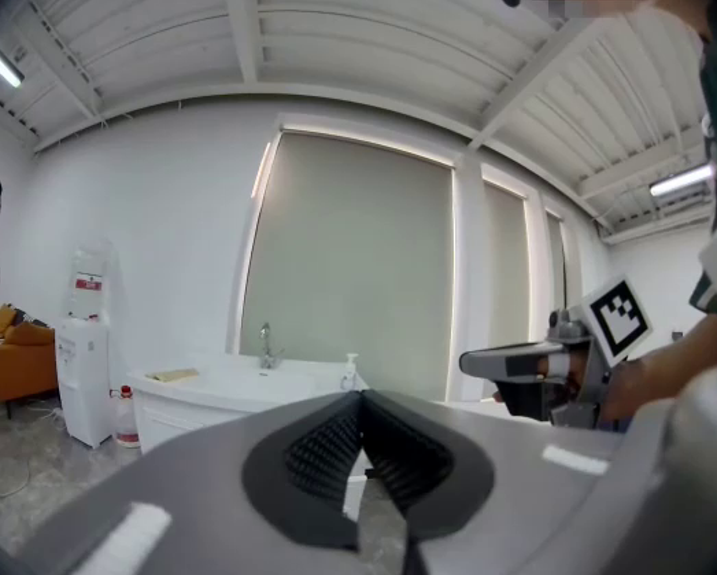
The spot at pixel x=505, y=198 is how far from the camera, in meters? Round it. Approx. 1.88 m
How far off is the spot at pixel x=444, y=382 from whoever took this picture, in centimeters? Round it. Approx. 148 cm
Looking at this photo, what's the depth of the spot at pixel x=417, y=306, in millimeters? Approx. 1509 mm
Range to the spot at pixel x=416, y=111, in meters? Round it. Approx. 1.37 m
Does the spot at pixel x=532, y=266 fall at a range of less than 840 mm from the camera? No
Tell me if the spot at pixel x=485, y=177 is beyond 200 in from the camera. No
